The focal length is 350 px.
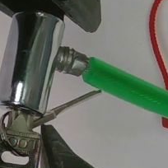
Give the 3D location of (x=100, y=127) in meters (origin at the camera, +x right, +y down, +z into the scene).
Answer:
(0.018, 0.056, 0.471)

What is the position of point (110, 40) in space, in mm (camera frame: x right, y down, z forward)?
(27, -48, 407)

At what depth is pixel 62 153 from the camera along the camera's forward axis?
10.6 centimetres

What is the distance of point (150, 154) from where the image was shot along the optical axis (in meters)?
0.433

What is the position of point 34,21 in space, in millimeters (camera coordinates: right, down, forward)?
(-20, -25, 140)

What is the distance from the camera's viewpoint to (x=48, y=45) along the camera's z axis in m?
0.139

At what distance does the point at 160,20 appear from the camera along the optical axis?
14.14 inches

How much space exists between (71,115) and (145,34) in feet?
0.572

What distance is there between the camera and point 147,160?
44.0 cm

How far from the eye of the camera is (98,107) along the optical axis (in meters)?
0.458

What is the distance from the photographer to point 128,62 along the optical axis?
40.1cm

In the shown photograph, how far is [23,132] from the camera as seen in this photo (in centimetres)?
13.3

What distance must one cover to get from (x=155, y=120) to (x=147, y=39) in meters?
0.093

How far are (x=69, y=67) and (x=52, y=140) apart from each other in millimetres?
39

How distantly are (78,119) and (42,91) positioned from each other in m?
0.358

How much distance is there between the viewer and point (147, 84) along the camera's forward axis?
0.164 m
